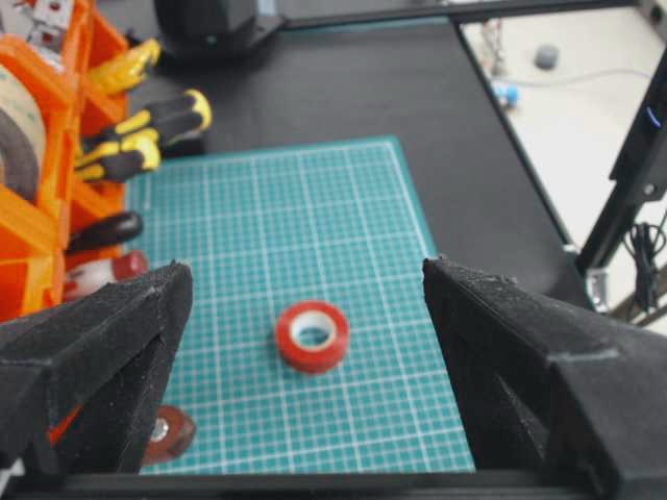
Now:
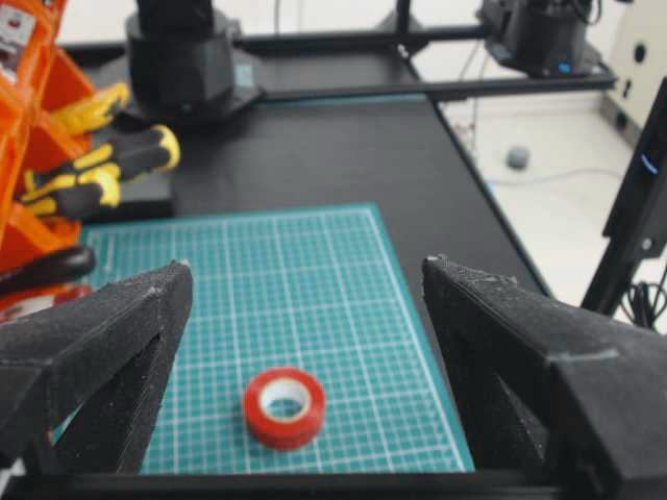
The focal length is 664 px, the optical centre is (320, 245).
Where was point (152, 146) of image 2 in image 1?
[186, 111]
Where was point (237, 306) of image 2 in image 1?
[267, 242]
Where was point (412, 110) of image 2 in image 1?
[435, 34]
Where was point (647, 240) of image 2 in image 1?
[650, 185]
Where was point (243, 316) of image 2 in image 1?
[273, 250]
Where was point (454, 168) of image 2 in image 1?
[474, 96]
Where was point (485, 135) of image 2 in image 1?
[512, 35]
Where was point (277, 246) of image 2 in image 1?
[303, 181]
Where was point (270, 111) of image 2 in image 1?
[293, 40]
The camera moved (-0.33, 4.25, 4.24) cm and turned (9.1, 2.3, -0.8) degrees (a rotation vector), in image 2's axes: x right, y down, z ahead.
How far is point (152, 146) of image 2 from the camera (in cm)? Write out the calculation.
Same point in image 1: (186, 111)
Lens distortion: small
With the camera's turn undone = (186, 111) rotated by (-9.1, -2.3, 0.8) degrees = (162, 216)
Disparity in y = 216 - 146 = 70 px
Pixels from centre = 216 - 245 = -29 px
Depth = (focal length * move down - pixels from centre * move ahead) / disparity = (664 * 4.25 - (-29) * 4.24) / 70 = (2822 - (-122.96)) / 70 = 2944.96 / 70 = 42.1 cm
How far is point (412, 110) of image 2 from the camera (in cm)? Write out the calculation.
Same point in image 1: (435, 34)
Lens distortion: small
With the camera's turn undone = (435, 34) rotated by (-9.1, -2.3, 0.8) degrees = (406, 148)
Disparity in y = 148 - 110 = 38 px
Pixels from centre = 148 - 245 = -97 px
Depth = (focal length * move down - pixels from centre * move ahead) / disparity = (664 * 4.25 - (-97) * 4.24) / 38 = (2822 - (-411.28)) / 38 = 3233.28 / 38 = 85.1 cm
